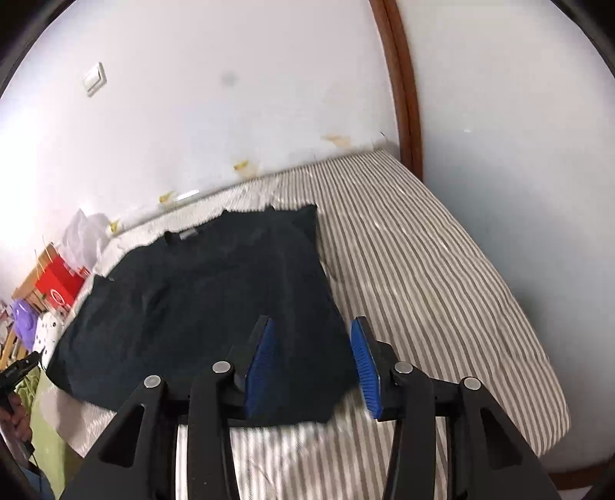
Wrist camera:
depth order the spot at (436, 87) vs the spot at (140, 152) - farther = the spot at (140, 152)
depth order the spot at (196, 284) vs the spot at (327, 370) - farther = the spot at (196, 284)
depth order the spot at (170, 186) vs the spot at (171, 361) - farther = the spot at (170, 186)
measured depth of the spot at (149, 116) = 42.0 cm
